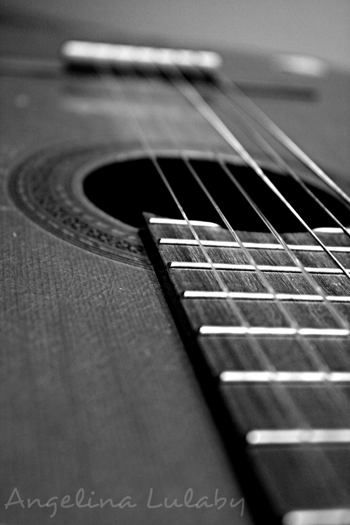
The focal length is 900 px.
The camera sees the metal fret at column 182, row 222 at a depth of 24.3 centimeters.
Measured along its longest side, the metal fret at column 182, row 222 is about 1.9 centimeters.
